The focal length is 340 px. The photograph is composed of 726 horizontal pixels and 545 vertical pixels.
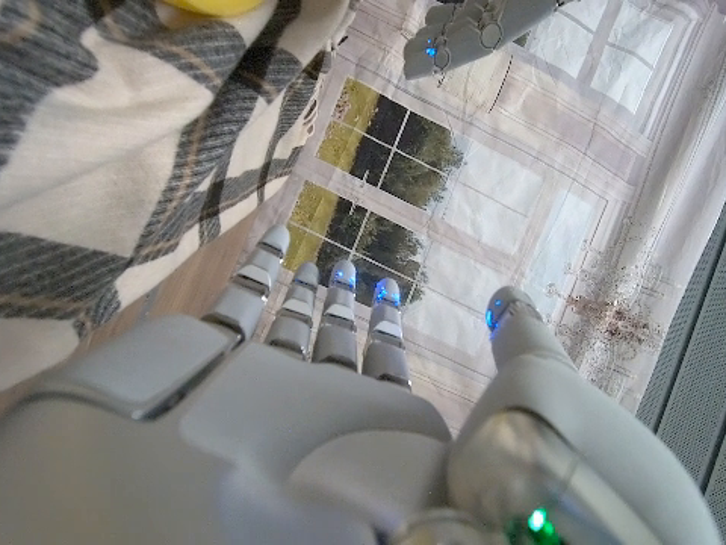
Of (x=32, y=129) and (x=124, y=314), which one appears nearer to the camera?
(x=32, y=129)

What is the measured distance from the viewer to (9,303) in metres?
0.168

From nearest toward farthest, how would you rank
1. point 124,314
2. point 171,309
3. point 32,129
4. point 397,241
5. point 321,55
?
point 32,129 < point 124,314 < point 171,309 < point 321,55 < point 397,241

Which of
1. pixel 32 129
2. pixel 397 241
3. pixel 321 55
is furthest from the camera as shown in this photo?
pixel 397 241

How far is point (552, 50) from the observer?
2.126 feet

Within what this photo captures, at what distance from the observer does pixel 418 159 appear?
63.2cm

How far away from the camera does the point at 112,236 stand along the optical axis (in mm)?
202

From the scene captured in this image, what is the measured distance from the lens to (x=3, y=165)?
4.50 inches

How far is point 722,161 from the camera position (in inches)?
27.10

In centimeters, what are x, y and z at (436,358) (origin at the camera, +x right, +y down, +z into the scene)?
(14.1, 15.2, 63.5)

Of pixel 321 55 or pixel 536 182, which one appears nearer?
pixel 321 55

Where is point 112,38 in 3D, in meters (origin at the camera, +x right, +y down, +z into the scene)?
(-0.121, -0.105, 0.170)

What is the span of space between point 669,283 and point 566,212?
26.5 cm

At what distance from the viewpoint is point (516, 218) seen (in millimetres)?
645

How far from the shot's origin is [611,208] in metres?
0.669

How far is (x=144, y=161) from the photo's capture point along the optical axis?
0.196 metres

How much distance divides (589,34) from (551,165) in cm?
24.6

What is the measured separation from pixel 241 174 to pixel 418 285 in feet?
1.171

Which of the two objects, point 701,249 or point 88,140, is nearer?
point 88,140

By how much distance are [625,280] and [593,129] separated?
0.283 m

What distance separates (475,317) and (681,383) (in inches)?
49.41

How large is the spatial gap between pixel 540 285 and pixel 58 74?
0.705 meters

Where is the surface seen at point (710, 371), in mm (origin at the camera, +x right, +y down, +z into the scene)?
(1300, 344, 1215)
